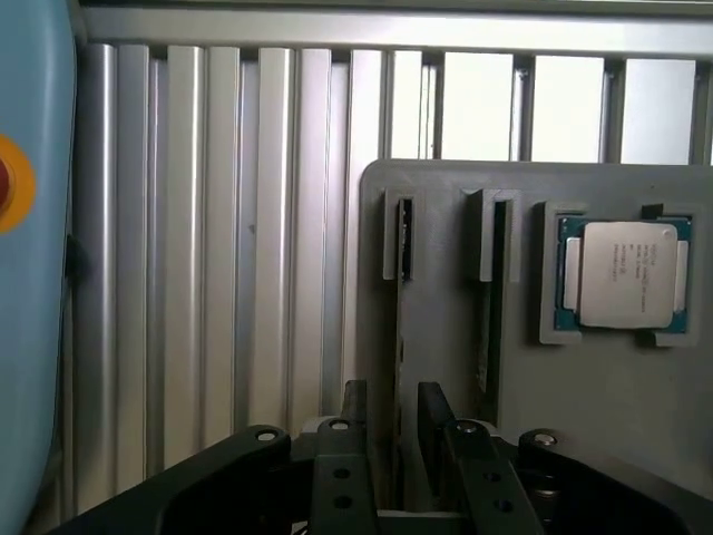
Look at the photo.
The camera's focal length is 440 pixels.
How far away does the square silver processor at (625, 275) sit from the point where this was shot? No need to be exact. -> Close to 17 centimetres.
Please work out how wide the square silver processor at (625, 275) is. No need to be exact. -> Something like 4 centimetres.
